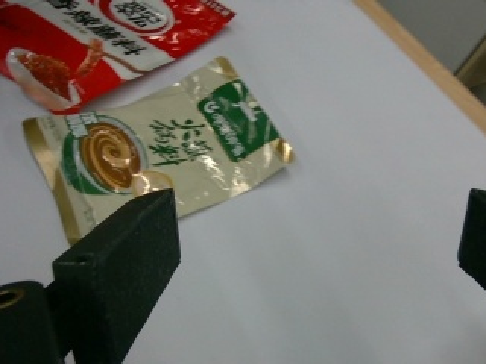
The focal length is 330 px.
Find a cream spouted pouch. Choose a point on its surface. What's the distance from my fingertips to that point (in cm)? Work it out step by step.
Where the fingertips would meet: pixel (317, 200), depth ≈ 11.2 cm
Cream spouted pouch: pixel (192, 140), depth ≈ 28.1 cm
Ahead = object depth - fingertip depth = 28.1 - 11.2 = 16.9 cm
Right of the fingertips ≈ -9.3 cm
Down from the fingertips ≈ -4.2 cm
Total distance = √(ahead² + right² + down²) = √(16.9² + (-9.3)² + (-4.2)²) = 19.7 cm
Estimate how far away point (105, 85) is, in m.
0.28
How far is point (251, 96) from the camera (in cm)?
30.4
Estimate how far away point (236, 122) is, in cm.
29.6
